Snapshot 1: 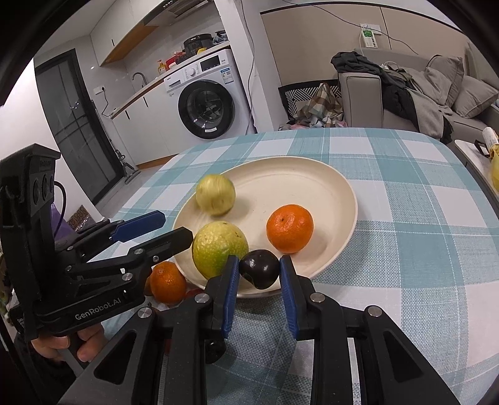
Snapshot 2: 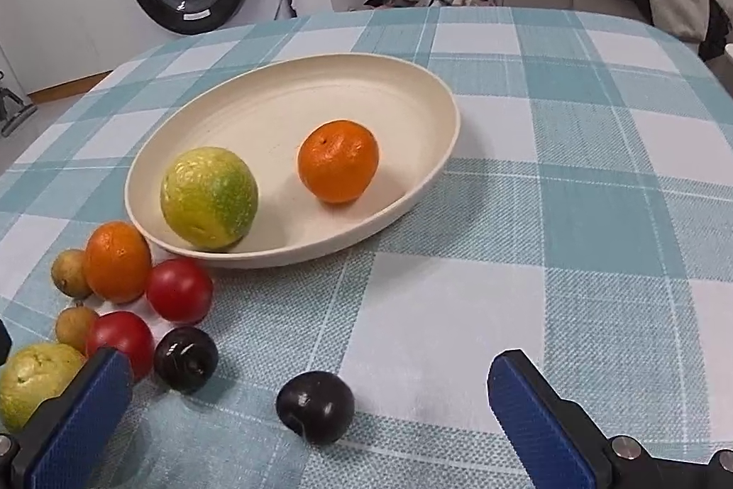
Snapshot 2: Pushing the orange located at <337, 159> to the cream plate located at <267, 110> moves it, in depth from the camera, farther
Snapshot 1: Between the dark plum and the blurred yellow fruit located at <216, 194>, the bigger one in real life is the blurred yellow fruit.
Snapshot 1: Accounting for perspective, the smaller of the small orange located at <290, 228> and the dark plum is the dark plum.
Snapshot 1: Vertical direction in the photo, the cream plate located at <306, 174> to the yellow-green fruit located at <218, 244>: down.
